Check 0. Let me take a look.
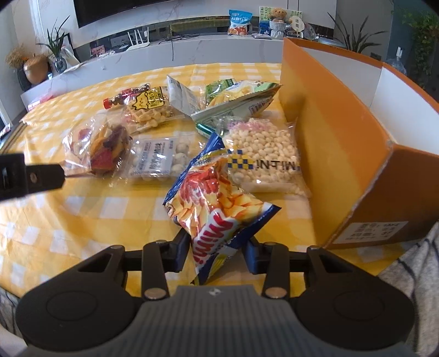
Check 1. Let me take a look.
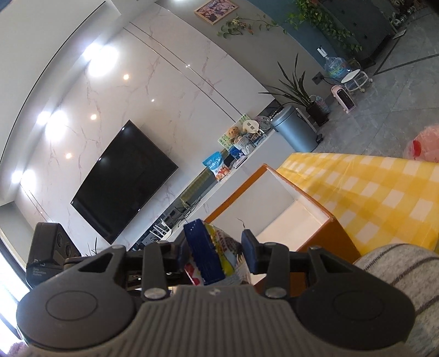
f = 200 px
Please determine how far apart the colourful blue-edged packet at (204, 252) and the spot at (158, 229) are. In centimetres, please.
209.6 cm.
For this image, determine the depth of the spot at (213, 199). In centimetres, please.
182.8 cm.
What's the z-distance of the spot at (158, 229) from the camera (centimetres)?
207.4 cm.
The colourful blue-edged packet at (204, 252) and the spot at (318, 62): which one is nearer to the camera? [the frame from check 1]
The colourful blue-edged packet at (204, 252).
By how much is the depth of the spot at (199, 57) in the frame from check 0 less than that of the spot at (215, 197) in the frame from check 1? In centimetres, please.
41.7 cm.
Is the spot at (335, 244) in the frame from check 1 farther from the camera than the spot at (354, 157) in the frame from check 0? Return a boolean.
True
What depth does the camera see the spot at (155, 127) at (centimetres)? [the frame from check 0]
28.8 cm.
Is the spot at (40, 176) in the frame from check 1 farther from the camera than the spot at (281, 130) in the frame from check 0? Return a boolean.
True
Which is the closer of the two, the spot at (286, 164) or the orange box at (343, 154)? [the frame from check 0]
The orange box at (343, 154).
